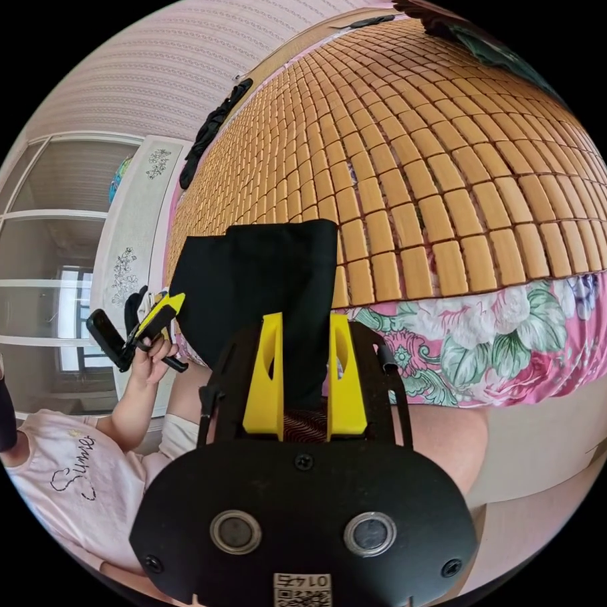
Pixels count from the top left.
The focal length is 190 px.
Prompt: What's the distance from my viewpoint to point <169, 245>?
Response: 1018 millimetres

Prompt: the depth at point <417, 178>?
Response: 129 millimetres

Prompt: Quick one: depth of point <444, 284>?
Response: 117 millimetres

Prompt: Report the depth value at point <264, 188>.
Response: 287 millimetres

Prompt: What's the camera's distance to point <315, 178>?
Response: 207 millimetres

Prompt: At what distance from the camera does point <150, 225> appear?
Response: 1062 millimetres

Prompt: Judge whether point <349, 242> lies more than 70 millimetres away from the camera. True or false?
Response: True

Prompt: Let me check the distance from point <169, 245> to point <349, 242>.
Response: 1291 millimetres

